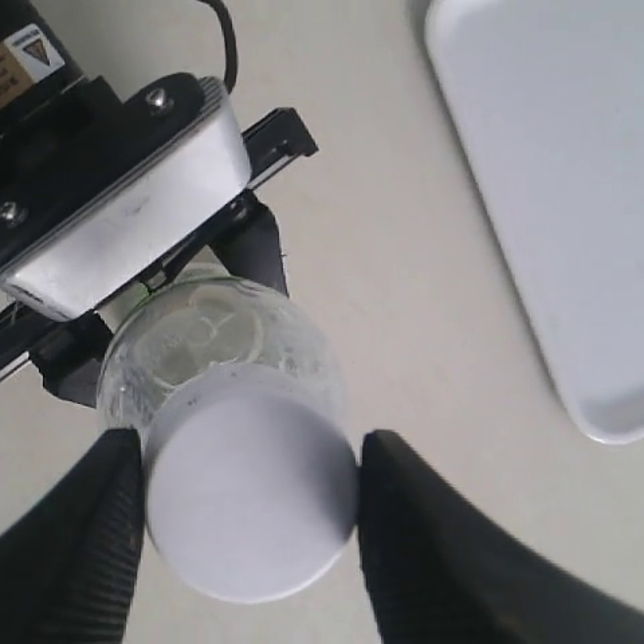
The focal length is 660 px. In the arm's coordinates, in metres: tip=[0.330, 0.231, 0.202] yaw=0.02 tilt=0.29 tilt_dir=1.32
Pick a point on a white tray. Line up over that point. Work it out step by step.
White tray: at (558, 87)
Spot straight below the gripper: (206, 328)
Error right in the image ≈ 0.178 m
Error up in the image ≈ 0.125 m
Image right, in the arm's axes = (cos(yaw), sin(yaw)) = (cos(0.02), sin(0.02)) = (1.000, 0.020)
Image up, in the arm's axes = (-sin(yaw), cos(yaw)) = (-0.020, 1.000)
Move = error right × image right + error up × image up = 0.178 × (1.000, 0.020) + 0.125 × (-0.020, 1.000) = (0.175, 0.129) m
New position = tip + move = (0.330, 0.231) + (0.175, 0.129) = (0.505, 0.360) m
Length of the move = √(0.175² + 0.129²) = 0.217 m
Lined up to begin with (within 0.02 m)? 0.217 ≥ 0.02, so no
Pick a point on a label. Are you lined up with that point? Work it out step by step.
Label: at (24, 59)
Spot straight below the gripper: (206, 328)
Error right in the image ≈ -0.061 m
Error up in the image ≈ 0.096 m
Image right, in the arm's axes = (cos(yaw), sin(yaw)) = (cos(0.02), sin(0.02)) = (1.000, 0.020)
Image up, in the arm's axes = (-sin(yaw), cos(yaw)) = (-0.020, 1.000)
Move = error right × image right + error up × image up = -0.061 × (1.000, 0.020) + 0.096 × (-0.020, 1.000) = (-0.063, 0.095) m
New position = tip + move = (0.330, 0.231) + (-0.063, 0.095) = (0.267, 0.326) m
Length of the move = √((-0.063)² + 0.095²) = 0.114 m
Lined up (within 0.02 m)? 0.114 ≥ 0.02, so no
